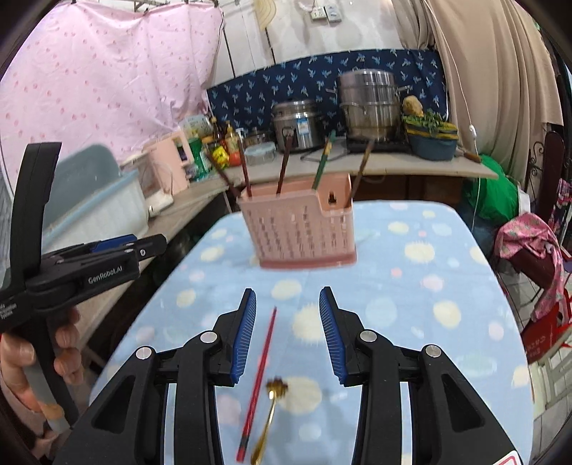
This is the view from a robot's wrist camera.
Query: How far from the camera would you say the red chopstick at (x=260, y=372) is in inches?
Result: 9.8 inches
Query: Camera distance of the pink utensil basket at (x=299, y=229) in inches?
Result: 14.1 inches
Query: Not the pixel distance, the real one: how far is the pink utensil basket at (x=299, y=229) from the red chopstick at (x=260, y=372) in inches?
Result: 8.8 inches
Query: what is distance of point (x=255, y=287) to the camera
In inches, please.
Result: 15.3 inches
